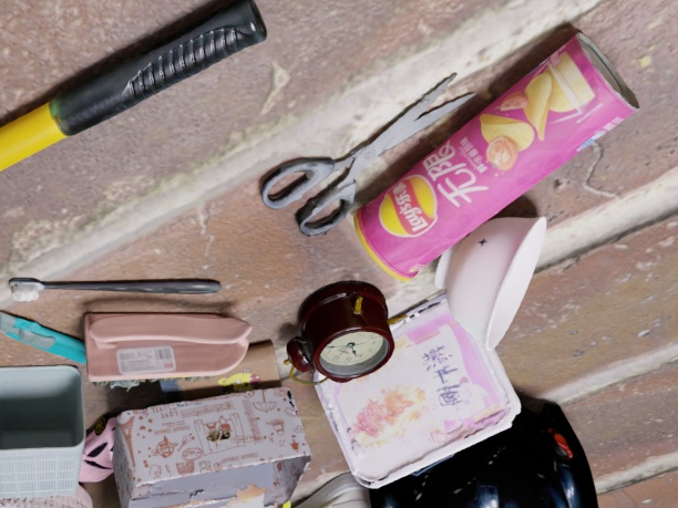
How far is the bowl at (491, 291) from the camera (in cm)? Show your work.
Edges: (541, 217), (488, 348)
Real span parallel to the image plane ~ 11.9 cm
Span in the image = sqrt((541 - 488)**2 + (348 - 217)**2) = 141 px
Focal length ~ 1020 px
Distance from the camera = focal length * real span / span in the image = 1020 * 11.9 / 141 = 86.1 cm
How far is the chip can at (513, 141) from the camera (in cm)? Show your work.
Edges: (373, 258), (612, 67)
Real span parallel to the image plane ~ 22.9 cm
Span in the image = sqrt((612 - 373)**2 + (258 - 67)**2) = 306 px
Distance from the camera = focal length * real span / span in the image = 1020 * 22.9 / 306 = 76.3 cm
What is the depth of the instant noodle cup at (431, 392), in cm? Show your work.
Edges: (332, 431), (497, 352)
Real span parallel to the image plane ~ 17.3 cm
Span in the image = sqrt((497 - 332)**2 + (431 - 352)**2) = 183 px
Distance from the camera = focal length * real span / span in the image = 1020 * 17.3 / 183 = 96.4 cm
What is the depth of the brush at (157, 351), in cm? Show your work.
Edges: (84, 347), (248, 347)
Real span parallel to the image plane ~ 14.4 cm
Span in the image = 248 - 84 = 164 px
Distance from the camera = focal length * real span / span in the image = 1020 * 14.4 / 164 = 89.6 cm
